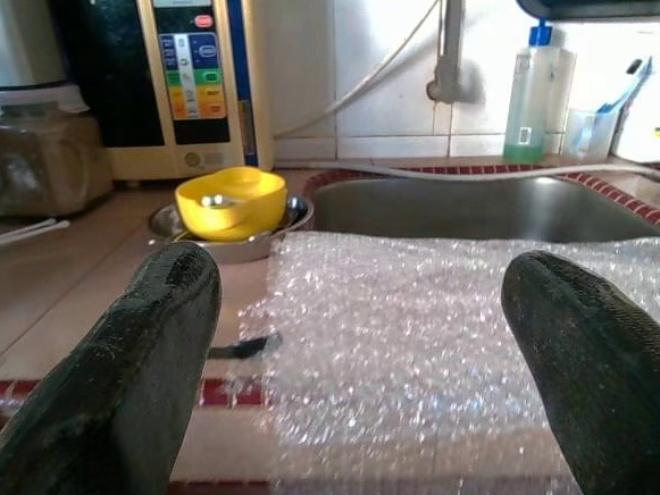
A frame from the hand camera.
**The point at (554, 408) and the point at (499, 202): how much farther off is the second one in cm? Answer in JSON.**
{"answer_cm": 63.5}

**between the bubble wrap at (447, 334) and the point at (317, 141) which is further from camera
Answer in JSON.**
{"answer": "point at (317, 141)"}

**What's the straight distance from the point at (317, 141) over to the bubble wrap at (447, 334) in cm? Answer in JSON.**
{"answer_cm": 54.9}

